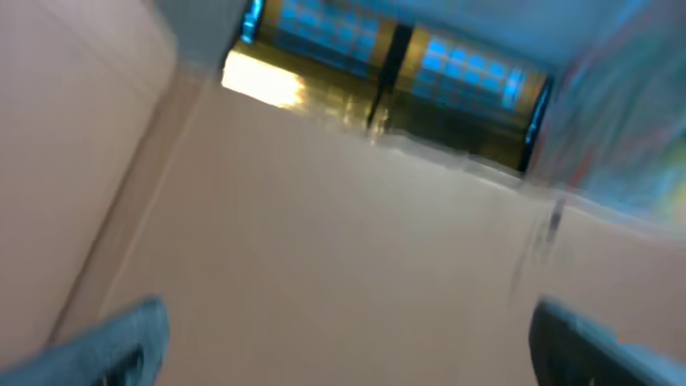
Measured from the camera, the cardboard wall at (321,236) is 806 mm away.
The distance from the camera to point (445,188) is 821 mm.
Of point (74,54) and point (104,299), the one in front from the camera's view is point (74,54).
